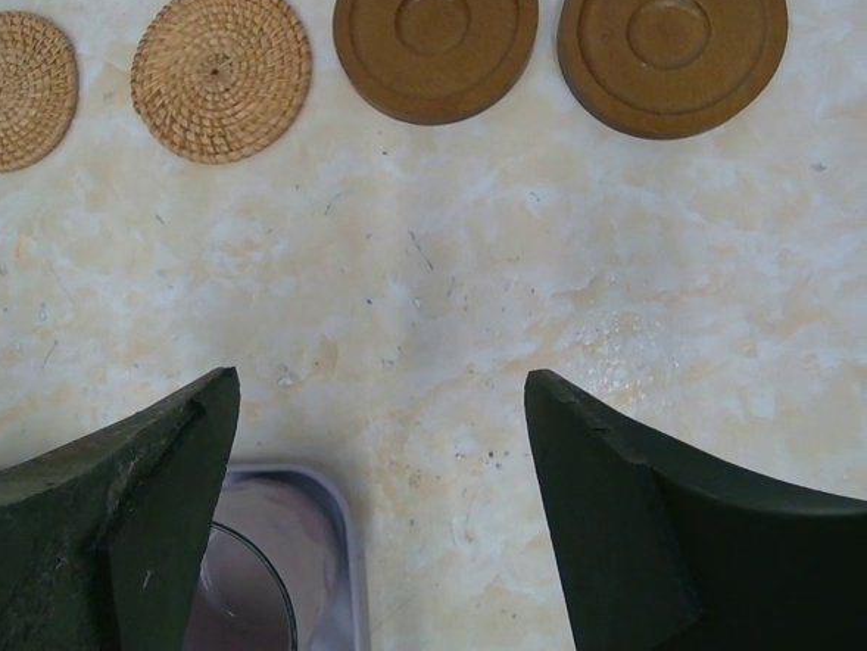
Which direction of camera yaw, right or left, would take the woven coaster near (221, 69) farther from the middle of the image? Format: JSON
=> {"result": "right"}
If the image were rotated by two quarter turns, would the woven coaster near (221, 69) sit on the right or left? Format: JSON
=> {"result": "right"}
